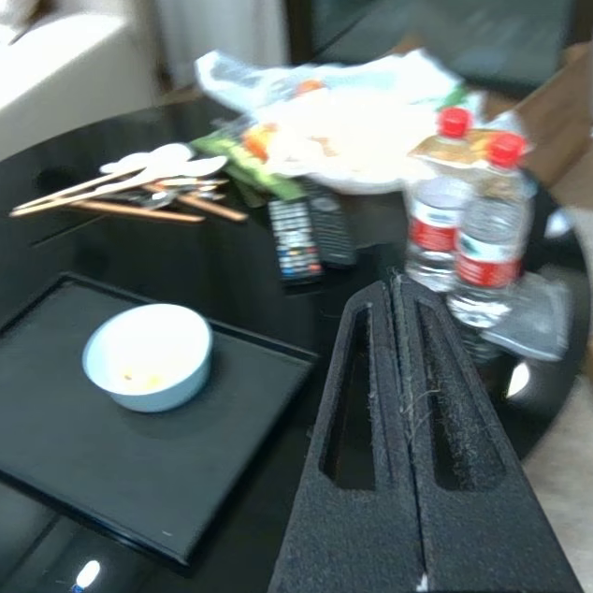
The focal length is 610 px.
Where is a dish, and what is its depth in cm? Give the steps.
Position in the image: (149, 356)
Opposite edges: (84, 349), (211, 365)
Apparent size = √((211 − 84)² + (365 − 349)²) = 128 px
Actual size ≈ 13.3 cm
Depth = focal length × actual size / apparent size = 610 × 13.3 / 128 = 63.4 cm
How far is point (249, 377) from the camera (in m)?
0.62
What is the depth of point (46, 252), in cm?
81.4
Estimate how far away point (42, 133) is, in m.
1.34
